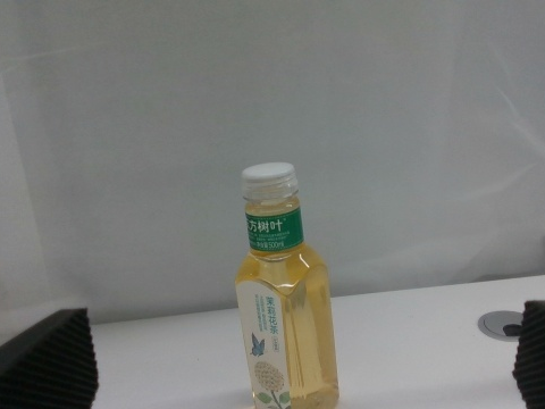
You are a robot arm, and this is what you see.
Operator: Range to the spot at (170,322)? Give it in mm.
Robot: 604 millimeters
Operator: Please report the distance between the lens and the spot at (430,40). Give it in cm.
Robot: 54.1 centimeters
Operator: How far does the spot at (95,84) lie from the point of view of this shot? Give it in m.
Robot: 0.547 meters
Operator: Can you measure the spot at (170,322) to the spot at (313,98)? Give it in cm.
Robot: 30.5 centimeters
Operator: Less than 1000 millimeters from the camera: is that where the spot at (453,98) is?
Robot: Yes
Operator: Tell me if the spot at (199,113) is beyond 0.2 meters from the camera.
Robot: Yes
